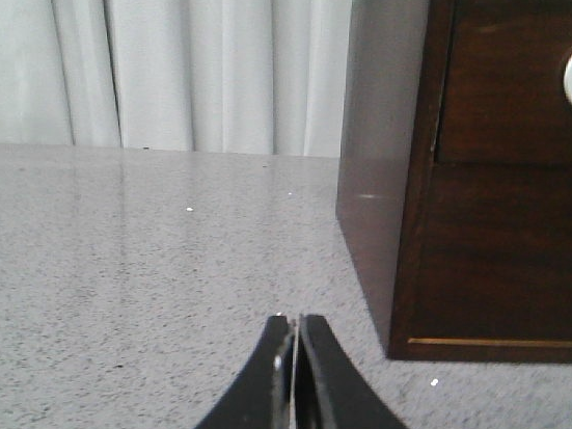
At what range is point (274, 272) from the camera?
40.3cm

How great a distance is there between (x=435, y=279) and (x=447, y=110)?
0.09 meters

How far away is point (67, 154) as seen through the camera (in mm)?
726

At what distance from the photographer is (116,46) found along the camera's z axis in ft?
2.39

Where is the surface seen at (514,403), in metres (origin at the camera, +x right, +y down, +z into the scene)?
(0.120, 0.099, 0.270)

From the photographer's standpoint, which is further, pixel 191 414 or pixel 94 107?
pixel 94 107

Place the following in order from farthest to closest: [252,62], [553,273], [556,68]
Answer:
1. [252,62]
2. [553,273]
3. [556,68]

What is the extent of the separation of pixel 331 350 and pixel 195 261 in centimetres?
33.1

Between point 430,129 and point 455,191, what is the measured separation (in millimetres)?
36

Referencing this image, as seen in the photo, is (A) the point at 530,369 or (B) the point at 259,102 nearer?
(A) the point at 530,369

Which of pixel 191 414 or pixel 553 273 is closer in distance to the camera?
pixel 191 414

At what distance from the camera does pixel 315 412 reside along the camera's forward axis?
82 millimetres

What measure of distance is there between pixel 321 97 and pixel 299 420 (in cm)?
68.2

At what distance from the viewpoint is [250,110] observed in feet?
2.48

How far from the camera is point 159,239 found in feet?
1.50

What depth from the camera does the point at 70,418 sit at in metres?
0.25

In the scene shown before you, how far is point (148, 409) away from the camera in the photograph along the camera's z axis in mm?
256

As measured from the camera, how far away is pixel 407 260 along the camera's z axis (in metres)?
0.28

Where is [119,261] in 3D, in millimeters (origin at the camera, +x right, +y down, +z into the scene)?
(-132, 37, 412)

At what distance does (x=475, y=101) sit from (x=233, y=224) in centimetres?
29.2

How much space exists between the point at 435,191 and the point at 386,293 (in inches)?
2.79

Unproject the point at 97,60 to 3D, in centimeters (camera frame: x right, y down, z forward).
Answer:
(-26.6, -21.7, 73.0)

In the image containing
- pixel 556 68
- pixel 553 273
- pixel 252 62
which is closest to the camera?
pixel 556 68
